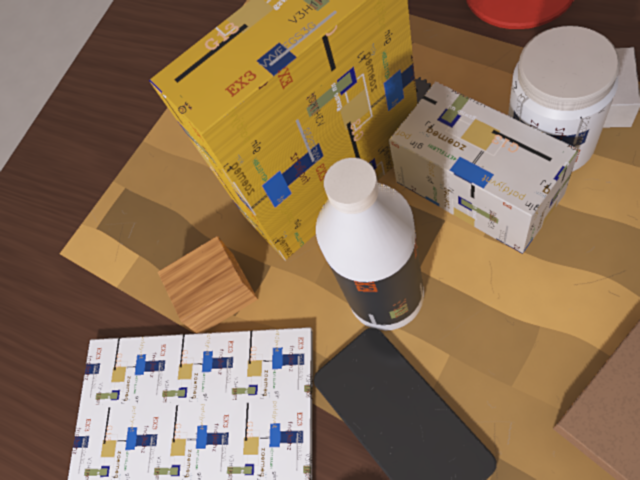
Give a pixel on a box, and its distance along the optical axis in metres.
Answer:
(481, 165), 0.478 metres

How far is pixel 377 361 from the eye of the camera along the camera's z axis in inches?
19.60

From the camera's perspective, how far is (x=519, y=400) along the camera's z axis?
1.549ft

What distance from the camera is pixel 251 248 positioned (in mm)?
572

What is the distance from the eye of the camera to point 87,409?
1.737 ft

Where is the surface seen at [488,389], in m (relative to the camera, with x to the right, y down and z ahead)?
(0.131, 0.116, 0.480)

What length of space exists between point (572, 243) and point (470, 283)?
3.56 inches

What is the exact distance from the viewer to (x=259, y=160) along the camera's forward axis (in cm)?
43.3

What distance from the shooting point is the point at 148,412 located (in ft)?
1.70

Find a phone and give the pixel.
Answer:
(400, 414)

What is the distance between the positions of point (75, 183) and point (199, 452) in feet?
1.04

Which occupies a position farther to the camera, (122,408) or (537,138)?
(122,408)

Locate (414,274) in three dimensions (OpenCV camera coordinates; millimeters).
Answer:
(68, 25, 445)

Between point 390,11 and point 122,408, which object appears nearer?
point 390,11

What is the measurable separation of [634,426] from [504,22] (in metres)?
0.39

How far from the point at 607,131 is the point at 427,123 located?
17.4 cm

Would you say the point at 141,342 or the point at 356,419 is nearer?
the point at 356,419

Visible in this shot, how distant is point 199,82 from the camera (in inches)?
15.49

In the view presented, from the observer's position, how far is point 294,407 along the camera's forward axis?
495 millimetres
